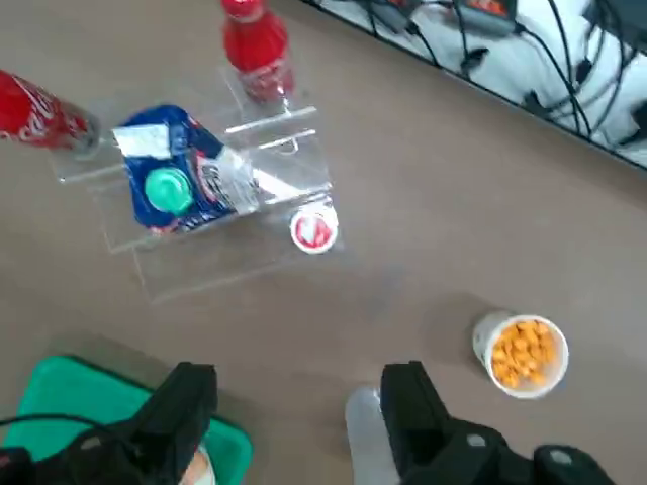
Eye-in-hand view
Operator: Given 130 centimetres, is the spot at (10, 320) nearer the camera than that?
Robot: yep
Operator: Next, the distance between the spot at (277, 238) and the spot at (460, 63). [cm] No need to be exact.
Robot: about 37 centimetres
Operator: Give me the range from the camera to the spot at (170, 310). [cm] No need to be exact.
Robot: about 58 centimetres
